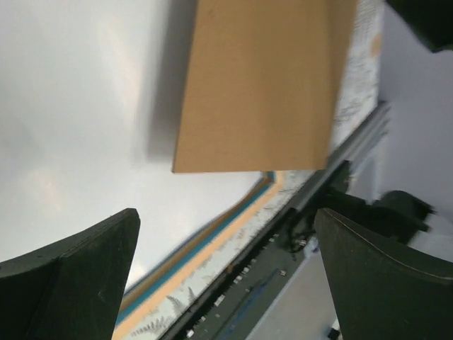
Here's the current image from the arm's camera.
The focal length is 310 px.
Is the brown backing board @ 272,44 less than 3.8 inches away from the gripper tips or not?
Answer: no
